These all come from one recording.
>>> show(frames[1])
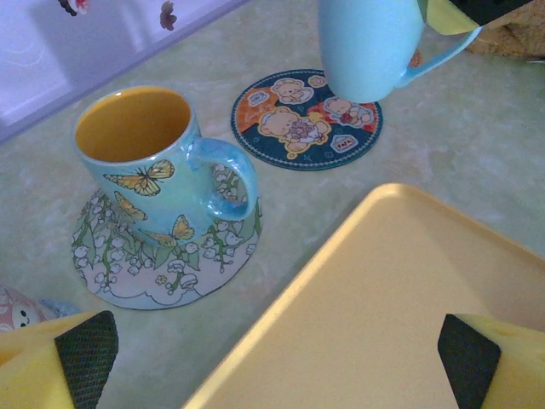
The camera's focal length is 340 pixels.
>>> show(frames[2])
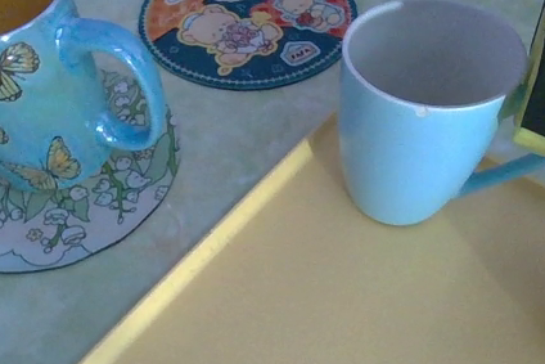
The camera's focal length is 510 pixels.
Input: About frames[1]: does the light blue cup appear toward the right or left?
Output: right
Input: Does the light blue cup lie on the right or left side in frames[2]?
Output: right
